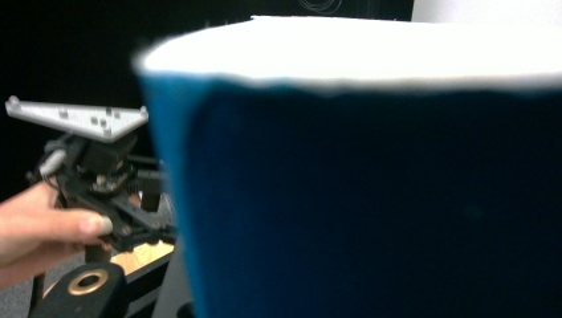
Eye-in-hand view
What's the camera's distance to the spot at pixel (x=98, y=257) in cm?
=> 28.6 cm
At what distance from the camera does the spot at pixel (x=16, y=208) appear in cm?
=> 23.0 cm
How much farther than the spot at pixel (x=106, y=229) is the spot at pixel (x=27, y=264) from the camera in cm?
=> 3.6 cm
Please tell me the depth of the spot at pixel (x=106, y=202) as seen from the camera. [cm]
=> 24.0 cm
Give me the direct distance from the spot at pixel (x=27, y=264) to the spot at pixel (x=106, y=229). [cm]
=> 10.9 cm
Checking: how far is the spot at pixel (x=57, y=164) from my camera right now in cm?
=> 22.7 cm
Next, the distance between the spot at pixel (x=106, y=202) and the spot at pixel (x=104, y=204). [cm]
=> 0.3 cm
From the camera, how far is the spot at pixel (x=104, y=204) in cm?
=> 23.7 cm
